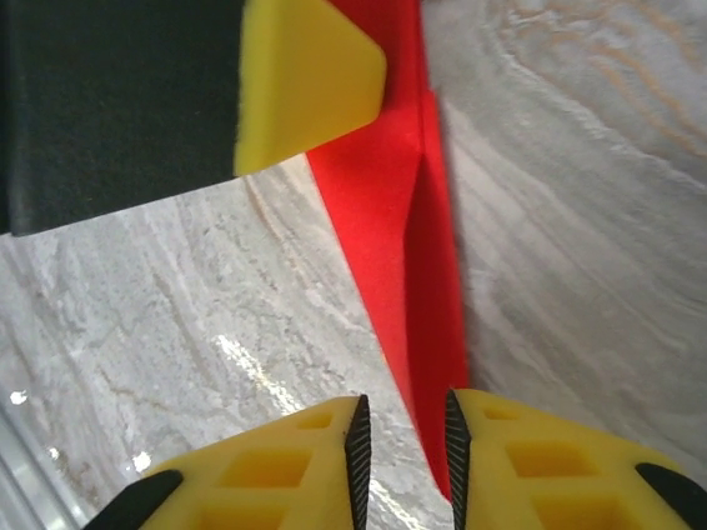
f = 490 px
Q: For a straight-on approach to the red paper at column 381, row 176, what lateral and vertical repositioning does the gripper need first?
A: Translate 0.6 cm left and 3.4 cm up.
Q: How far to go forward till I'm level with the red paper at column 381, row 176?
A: Estimated 3.9 cm.
